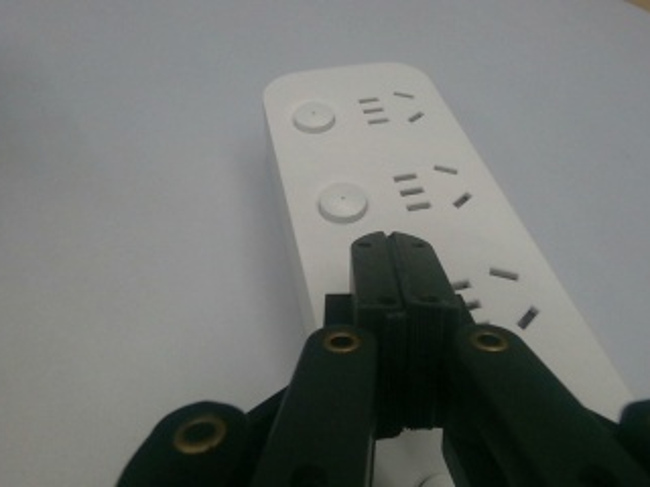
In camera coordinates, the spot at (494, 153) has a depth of 19.5cm.
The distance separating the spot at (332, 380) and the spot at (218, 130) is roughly 16.6cm.
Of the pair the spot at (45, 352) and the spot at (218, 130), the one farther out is the spot at (218, 130).
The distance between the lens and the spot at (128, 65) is 23.5cm.
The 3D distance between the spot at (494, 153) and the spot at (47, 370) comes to 18.9cm.
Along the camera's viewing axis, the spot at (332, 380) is 6.2cm out.
